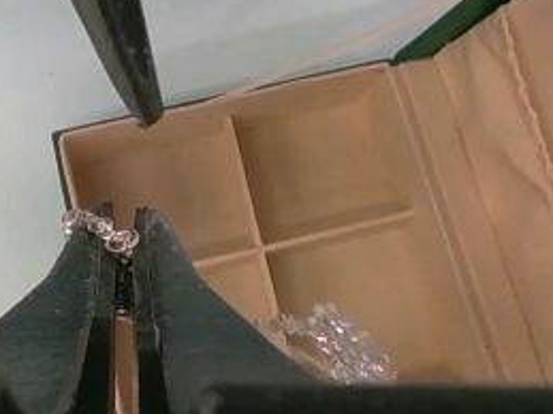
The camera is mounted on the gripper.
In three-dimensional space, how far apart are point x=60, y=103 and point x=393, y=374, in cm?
Roughly 22.4 cm in a straight line.
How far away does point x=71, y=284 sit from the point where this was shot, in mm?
Depth: 103 mm.
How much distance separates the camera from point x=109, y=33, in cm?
It's roughly 14.9 cm from the lens.
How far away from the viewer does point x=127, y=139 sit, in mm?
Estimated at 416 mm.
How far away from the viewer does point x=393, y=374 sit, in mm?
438 mm, roughly.
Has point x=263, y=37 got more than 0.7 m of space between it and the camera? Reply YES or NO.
NO.
